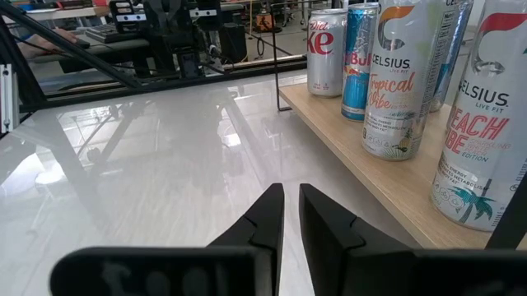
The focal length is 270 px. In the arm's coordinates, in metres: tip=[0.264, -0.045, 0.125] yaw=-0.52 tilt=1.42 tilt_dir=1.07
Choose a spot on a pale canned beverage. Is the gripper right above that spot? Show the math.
Pale canned beverage: pixel (482, 168)
Where the gripper would land: below the image
Error right in the image ≈ 0.122 m
Error up in the image ≈ 0.055 m
Image right, in the arm's axes = (cos(yaw), sin(yaw)) = (cos(-0.52), sin(-0.52)) = (0.868, -0.497)
Image up, in the arm's axes = (-sin(yaw), cos(yaw)) = (0.497, 0.868)
Move = error right × image right + error up × image up = 0.122 × (0.868, -0.497) + 0.055 × (0.497, 0.868) = (0.133, -0.013) m
New position = tip + move = (0.264, -0.045) + (0.133, -0.013) = (0.397, -0.058) m
Length of the move = √(0.133² + (-0.013)²) = 0.134 m
Lined up (within 0.02 m)? 0.134 ≥ 0.02, so no
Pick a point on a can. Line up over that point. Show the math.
Can: pixel (416, 20)
Where the gripper would land: below the image
Error right in the image ≈ 0.106 m
Error up in the image ≈ 0.137 m
Image right, in the arm's axes = (cos(yaw), sin(yaw)) = (cos(-0.52), sin(-0.52)) = (0.868, -0.497)
Image up, in the arm's axes = (-sin(yaw), cos(yaw)) = (0.497, 0.868)
Move = error right × image right + error up × image up = 0.106 × (0.868, -0.497) + 0.137 × (0.497, 0.868) = (0.160, 0.066) m
New position = tip + move = (0.264, -0.045) + (0.160, 0.066) = (0.424, 0.021) m
Length of the move = √(0.160² + 0.066²) = 0.173 m
Lined up already (within 0.02 m)? 0.173 ≥ 0.02, so no
